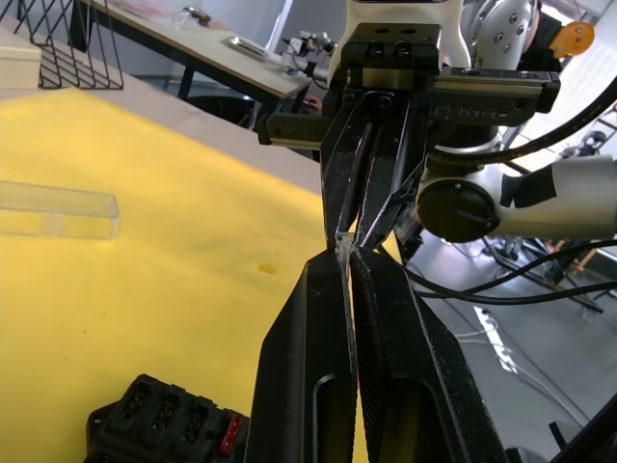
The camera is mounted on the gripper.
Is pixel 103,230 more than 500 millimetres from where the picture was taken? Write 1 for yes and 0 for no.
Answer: 0
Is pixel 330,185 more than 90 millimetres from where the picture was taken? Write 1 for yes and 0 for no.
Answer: 1
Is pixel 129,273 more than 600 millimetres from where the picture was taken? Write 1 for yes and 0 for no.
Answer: 0
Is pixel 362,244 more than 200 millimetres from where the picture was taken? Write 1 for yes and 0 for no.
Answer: 0
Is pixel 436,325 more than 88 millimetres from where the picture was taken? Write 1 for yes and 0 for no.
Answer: 0
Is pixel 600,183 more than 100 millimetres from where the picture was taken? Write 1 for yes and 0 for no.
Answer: 1
